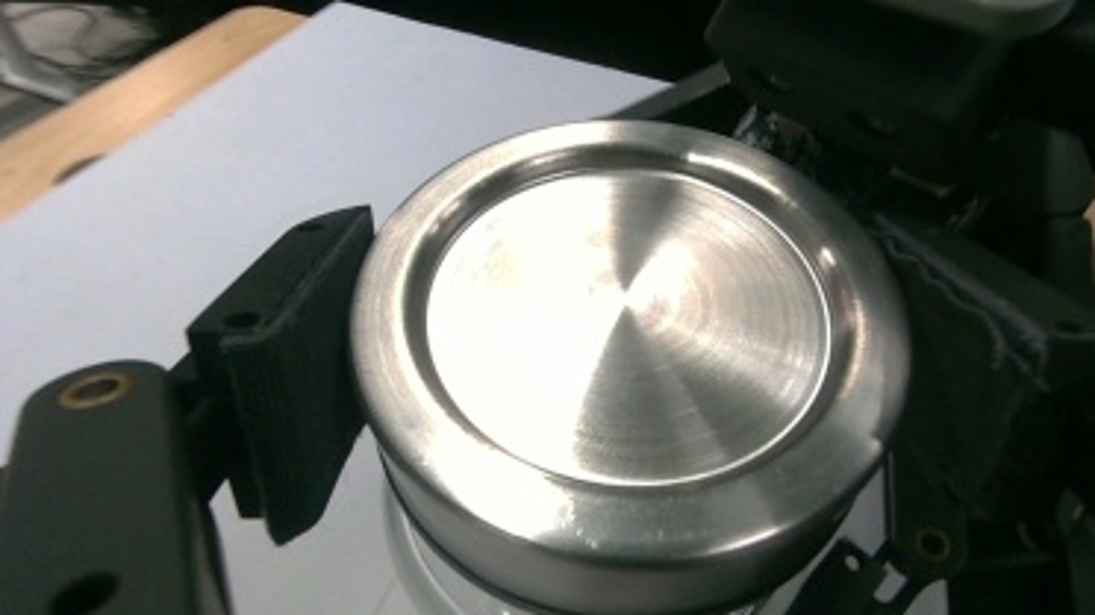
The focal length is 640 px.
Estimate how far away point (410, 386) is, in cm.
7.7
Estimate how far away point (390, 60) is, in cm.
49.5
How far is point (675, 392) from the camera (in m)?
0.08
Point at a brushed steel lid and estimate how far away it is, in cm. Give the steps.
Position in the image: (631, 328)
Edge pixels: (377, 438), (897, 296)
Apparent span = √((897 - 377)² + (438 - 296)²) = 539 px
Real span ≈ 6.9 cm
Depth = focal length · real span / apparent span = 640 · 6.9 / 539 = 8.2 cm
